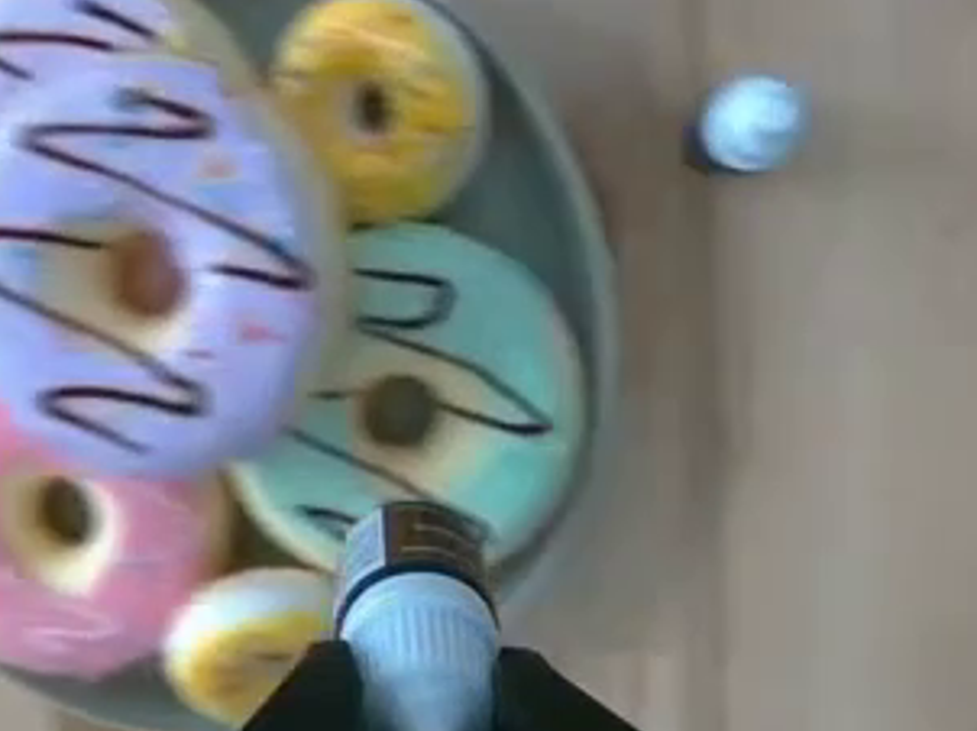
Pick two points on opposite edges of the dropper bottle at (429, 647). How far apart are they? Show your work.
Real size ≈ 1.5 cm
Endpoints: (358, 663), (497, 632)
Size in pixels = √((497 - 358)² + (663 - 632)²) = 142 px
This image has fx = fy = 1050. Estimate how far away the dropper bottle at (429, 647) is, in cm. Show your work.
Distance = focal length × real size / size in pixels = 1050 × 1.5 / 142 = 11.1 cm
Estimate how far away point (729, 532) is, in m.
0.261
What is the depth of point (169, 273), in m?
0.203
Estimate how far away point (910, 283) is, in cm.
23.9
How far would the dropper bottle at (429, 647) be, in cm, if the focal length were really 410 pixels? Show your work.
Distance = focal length × real size / size in pixels = 410 × 1.5 / 142 = 4.3 cm
